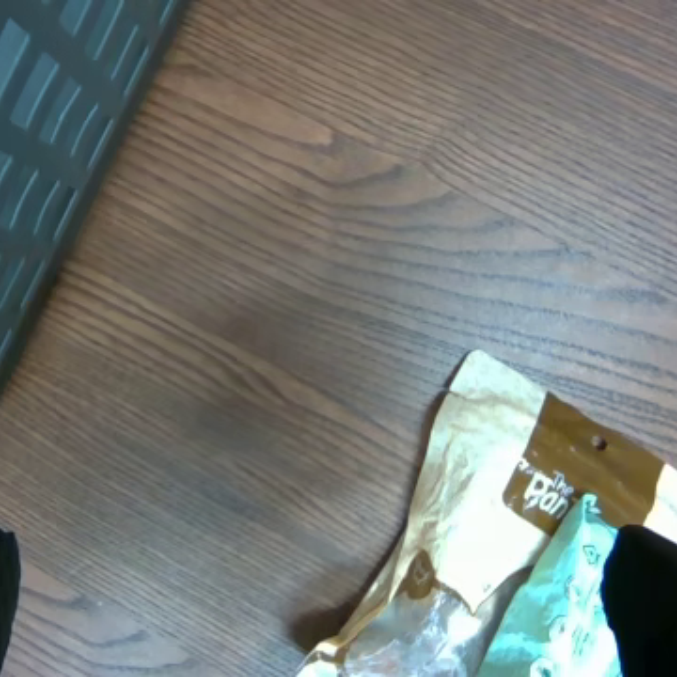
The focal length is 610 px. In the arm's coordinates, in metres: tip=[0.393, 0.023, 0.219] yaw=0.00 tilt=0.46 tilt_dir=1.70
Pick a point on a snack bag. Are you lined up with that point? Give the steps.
Snack bag: pixel (519, 454)
Where the gripper would land: (327, 406)
Gap right in the image: about 0.093 m
Gap up in the image: about -0.019 m
Image right, in the arm's axes = (cos(yaw), sin(yaw)) = (cos(0.00), sin(0.00)) = (1.000, 0.000)
Image up, in the arm's axes = (-sin(yaw), cos(yaw)) = (0.000, 1.000)
Move = gap right * image right + gap up * image up = 0.093 * (1.000, 0.000) + (-0.019) * (0.000, 1.000) = (0.093, -0.019) m
Goal = tip + move = (0.393, 0.023) + (0.093, -0.019) = (0.486, 0.004) m
Distance to move = sqrt(0.093^2 + (-0.019)^2) = 0.095 m
Lined up (within 0.02 m)? 0.095 >= 0.02, so no
